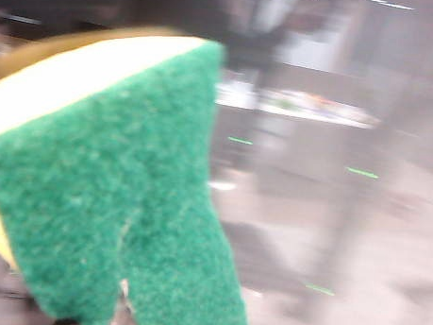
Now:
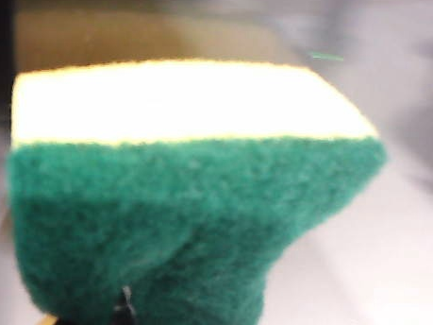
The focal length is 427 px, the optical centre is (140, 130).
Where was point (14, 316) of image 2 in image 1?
out of view
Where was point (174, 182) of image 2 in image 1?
moved
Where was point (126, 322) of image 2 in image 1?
on the gripper
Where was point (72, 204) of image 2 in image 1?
moved
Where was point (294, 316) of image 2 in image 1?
out of view
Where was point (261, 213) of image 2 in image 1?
moved
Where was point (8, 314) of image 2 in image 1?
out of view
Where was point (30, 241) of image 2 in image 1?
on the gripper
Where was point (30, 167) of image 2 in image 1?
moved
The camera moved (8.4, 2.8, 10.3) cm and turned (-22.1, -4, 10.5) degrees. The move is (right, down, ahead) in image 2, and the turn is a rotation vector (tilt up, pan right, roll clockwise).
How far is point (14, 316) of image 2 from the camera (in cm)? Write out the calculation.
In image 1: out of view, so can't triangulate
Depth by eye: about 55.9 cm
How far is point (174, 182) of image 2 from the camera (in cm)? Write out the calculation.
In image 1: it moved, so can't triangulate
Depth by eye: about 8.2 cm
